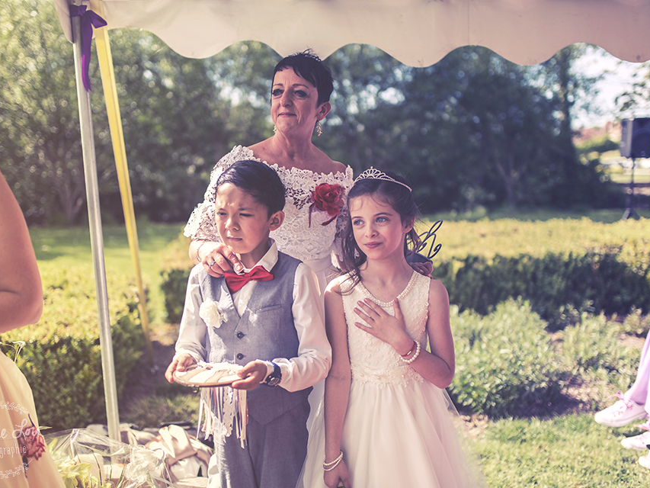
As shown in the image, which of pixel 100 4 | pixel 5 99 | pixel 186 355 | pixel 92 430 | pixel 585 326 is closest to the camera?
pixel 186 355

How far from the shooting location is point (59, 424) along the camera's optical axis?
378 cm

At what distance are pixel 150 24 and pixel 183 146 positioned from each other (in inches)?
606

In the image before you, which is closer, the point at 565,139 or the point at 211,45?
the point at 211,45

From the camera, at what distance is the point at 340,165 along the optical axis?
116 inches

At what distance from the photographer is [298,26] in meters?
3.04

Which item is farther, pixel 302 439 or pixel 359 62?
pixel 359 62

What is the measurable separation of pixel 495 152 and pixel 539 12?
17.0 metres

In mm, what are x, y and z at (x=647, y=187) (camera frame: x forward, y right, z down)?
(19066, 12131, -2137)

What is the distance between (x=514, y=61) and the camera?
308 cm

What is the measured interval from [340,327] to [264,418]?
0.48m

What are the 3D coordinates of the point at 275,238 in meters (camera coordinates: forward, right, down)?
(2.78, -0.28, -0.03)

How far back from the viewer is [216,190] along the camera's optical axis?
2.22m

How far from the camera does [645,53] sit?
120 inches

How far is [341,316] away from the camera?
2140 millimetres

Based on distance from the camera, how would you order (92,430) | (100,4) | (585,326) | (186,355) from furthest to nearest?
(585,326), (92,430), (100,4), (186,355)

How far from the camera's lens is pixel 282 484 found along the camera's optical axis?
79.5 inches

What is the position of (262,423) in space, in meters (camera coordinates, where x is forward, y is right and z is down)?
(2.01, -0.25, 0.72)

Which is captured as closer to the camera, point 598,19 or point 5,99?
point 598,19

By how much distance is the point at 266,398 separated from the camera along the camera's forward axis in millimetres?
2013

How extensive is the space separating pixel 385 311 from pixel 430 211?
17.1 metres

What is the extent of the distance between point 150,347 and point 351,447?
3.37m

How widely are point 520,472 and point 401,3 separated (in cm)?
304
